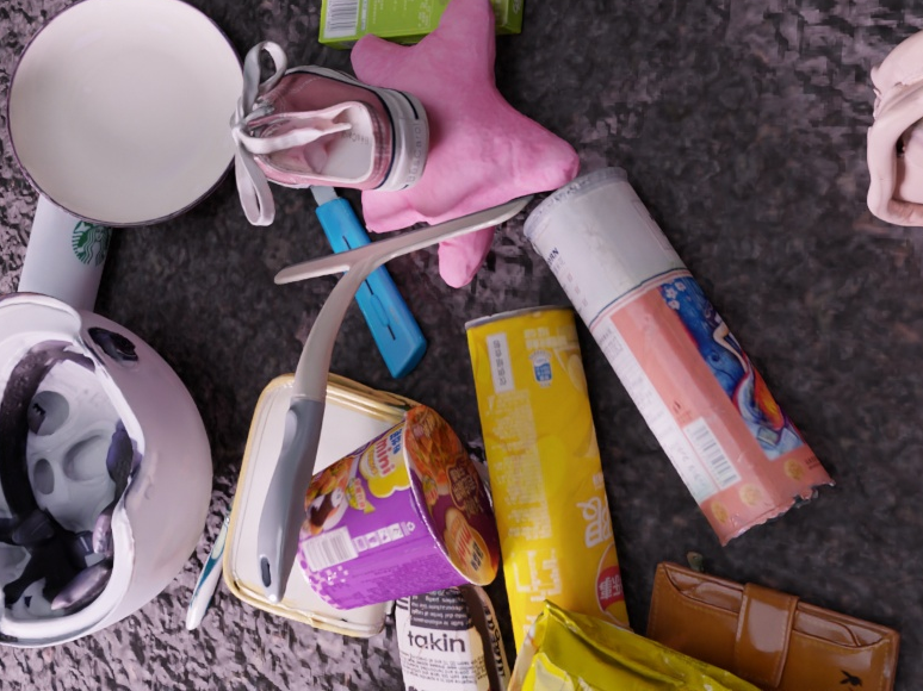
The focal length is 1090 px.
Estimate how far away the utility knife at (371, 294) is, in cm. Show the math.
Edge pixels: (319, 186), (412, 371)
Physical span parallel to the image plane ≈ 14.8 cm
Span in the image = √((412 − 319)² + (371 − 186)²) = 207 px
Distance from the camera = focal length × physical span ÷ span in the image = 1090 × 14.8 ÷ 207 = 77.9 cm
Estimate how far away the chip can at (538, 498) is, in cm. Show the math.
Edge pixels: (517, 309), (567, 610)
Physical span parallel to the image plane ≈ 18.5 cm
Span in the image = √((567 − 517)² + (610 − 309)²) = 305 px
Distance from the camera = focal length × physical span ÷ span in the image = 1090 × 18.5 ÷ 305 = 66.1 cm
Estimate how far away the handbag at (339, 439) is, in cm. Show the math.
Edge pixels: (342, 376), (297, 622)
Physical span parallel to the image plane ≈ 17.2 cm
Span in the image = √((342 − 297)² + (622 − 376)²) = 250 px
Distance from the camera = focal length × physical span ÷ span in the image = 1090 × 17.2 ÷ 250 = 75.0 cm
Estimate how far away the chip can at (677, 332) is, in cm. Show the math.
Edge pixels: (558, 189), (778, 516)
Physical span parallel to the image plane ≈ 22.6 cm
Span in the image = √((778 − 558)² + (516 − 189)²) = 394 px
Distance from the camera = focal length × physical span ÷ span in the image = 1090 × 22.6 ÷ 394 = 62.5 cm
